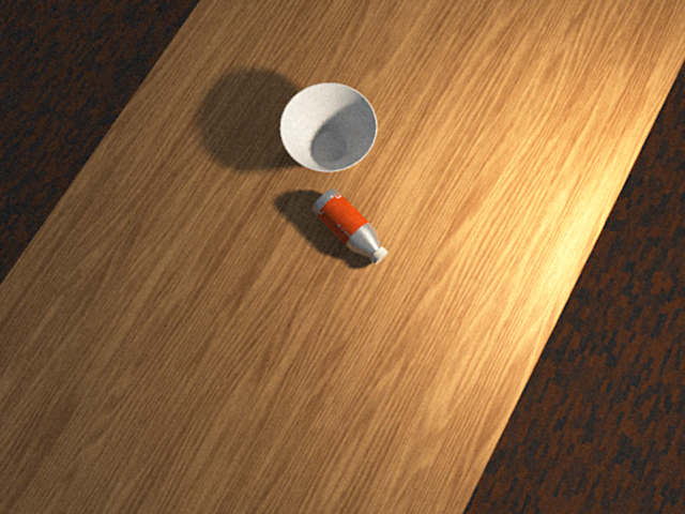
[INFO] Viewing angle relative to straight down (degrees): 15
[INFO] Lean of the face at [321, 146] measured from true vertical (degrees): 90
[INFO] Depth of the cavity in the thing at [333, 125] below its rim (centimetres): 8
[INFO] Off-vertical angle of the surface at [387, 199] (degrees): 90
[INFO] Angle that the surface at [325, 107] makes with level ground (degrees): 58
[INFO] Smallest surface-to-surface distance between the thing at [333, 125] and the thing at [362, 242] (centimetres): 3
